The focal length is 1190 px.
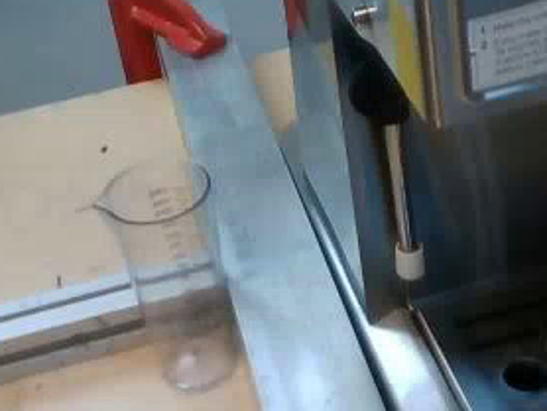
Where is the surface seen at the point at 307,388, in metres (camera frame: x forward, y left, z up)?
(0.532, -0.015, -0.080)

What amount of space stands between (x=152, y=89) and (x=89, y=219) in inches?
5.97

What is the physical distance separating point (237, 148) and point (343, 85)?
0.200 meters

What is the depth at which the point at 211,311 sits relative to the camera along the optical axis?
58.9 cm

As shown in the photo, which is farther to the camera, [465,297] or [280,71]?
[280,71]

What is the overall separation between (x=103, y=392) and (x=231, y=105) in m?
0.202

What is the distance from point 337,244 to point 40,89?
2.751 ft

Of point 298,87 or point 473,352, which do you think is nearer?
point 473,352

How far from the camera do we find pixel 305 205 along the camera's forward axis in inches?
25.35

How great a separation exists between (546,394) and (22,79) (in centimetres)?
96.8

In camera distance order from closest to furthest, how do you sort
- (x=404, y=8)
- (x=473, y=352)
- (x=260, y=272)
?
1. (x=404, y=8)
2. (x=473, y=352)
3. (x=260, y=272)

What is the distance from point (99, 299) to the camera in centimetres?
63.6

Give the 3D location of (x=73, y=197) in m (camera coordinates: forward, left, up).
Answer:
(0.763, 0.128, 0.005)

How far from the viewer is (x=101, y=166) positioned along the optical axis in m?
0.788

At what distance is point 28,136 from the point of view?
831 mm

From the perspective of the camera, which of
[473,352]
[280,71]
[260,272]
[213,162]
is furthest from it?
[280,71]

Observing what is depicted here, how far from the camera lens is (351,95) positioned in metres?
0.482

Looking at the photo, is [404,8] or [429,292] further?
[429,292]

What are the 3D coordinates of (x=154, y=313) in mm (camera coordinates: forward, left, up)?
(586, 58, -53)

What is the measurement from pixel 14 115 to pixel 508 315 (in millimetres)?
444

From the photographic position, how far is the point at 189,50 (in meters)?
0.789

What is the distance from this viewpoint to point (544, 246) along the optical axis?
0.557 metres

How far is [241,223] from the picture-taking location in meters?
0.634
